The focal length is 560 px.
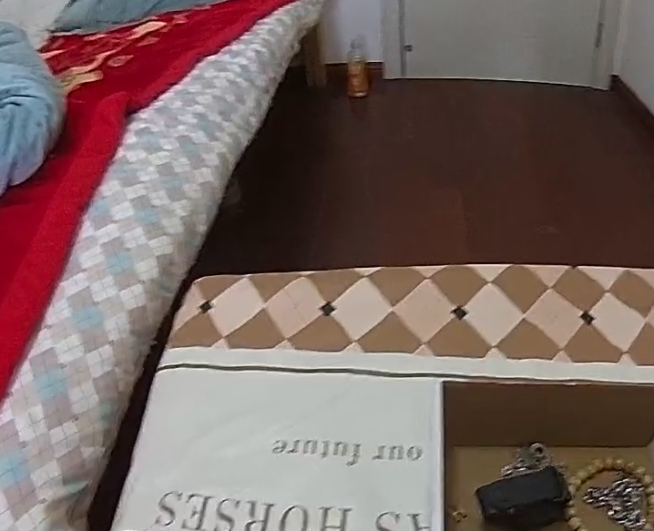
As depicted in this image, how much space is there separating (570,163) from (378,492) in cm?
150.0

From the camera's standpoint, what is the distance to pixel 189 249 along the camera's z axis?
2.268 feet

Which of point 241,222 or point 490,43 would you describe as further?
point 490,43

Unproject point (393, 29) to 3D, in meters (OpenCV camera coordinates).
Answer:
(0.234, -0.945, 2.071)

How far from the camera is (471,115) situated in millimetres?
1892

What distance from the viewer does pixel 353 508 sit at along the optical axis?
1.168 ft

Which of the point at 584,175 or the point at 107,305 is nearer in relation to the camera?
the point at 107,305

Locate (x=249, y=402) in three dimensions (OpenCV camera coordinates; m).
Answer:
(-0.064, 0.108, 0.439)

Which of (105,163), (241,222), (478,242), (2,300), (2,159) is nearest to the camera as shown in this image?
(2,300)

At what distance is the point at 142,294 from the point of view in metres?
0.584

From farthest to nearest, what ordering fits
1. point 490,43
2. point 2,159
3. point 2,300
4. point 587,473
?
point 490,43
point 2,159
point 2,300
point 587,473

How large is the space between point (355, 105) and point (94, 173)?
56.99 inches

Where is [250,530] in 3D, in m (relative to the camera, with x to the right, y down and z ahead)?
(-0.056, 0.179, 0.351)

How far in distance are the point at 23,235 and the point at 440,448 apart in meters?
0.540

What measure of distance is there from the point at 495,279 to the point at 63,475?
0.437 meters

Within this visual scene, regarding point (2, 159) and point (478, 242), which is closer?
point (2, 159)

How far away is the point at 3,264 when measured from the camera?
56.0cm

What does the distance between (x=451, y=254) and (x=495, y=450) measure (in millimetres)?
937

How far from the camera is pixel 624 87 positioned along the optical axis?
1.946 meters

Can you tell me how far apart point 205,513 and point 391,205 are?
1.181 m

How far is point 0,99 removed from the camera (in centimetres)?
67.7

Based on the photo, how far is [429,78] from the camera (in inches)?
86.45

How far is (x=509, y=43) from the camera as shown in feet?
6.719
